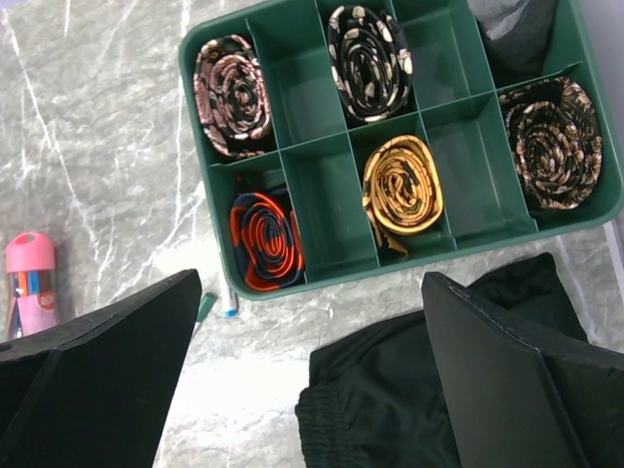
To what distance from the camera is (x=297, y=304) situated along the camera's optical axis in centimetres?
39.8

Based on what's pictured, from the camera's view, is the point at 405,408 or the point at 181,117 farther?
the point at 181,117

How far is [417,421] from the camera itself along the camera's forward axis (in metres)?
0.346

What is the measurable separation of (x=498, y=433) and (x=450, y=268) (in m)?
0.298

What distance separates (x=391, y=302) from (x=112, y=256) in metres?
0.306

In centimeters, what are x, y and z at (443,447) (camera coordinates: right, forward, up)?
(11.6, 34.2, -18.8)

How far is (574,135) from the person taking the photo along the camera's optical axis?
293 mm

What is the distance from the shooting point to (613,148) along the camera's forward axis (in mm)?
268

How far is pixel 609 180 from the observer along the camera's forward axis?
27.5cm

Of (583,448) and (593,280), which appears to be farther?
(593,280)

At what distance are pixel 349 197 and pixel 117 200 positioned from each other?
10.12 inches

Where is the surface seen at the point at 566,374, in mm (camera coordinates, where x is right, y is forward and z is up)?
(40, 61, -22)

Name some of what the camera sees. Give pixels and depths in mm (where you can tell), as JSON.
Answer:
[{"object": "black cloth", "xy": [395, 395], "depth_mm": 343}, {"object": "green tray", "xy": [295, 143]}]

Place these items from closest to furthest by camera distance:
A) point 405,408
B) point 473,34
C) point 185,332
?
1. point 185,332
2. point 473,34
3. point 405,408

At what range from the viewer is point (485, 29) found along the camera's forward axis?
305 mm

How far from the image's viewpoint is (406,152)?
0.319m

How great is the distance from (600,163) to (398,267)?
0.163 metres

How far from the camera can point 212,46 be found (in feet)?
1.114
